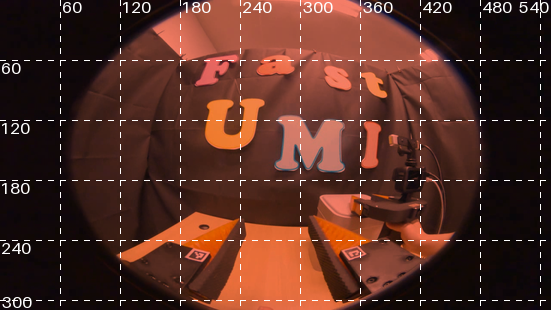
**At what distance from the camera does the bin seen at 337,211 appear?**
0.306 m

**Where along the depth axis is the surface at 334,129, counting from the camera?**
0.733 m

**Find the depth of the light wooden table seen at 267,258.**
0.415 m

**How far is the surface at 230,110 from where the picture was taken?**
0.740 m

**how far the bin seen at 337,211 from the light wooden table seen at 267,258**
0.372 m

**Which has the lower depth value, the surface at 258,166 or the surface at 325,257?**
the surface at 325,257

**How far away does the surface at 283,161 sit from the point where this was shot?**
0.734 m

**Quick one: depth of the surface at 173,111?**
0.725 m

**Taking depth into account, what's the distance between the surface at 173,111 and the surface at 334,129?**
1.069 m

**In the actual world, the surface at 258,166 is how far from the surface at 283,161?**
0.138 m

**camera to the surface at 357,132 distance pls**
0.732 m

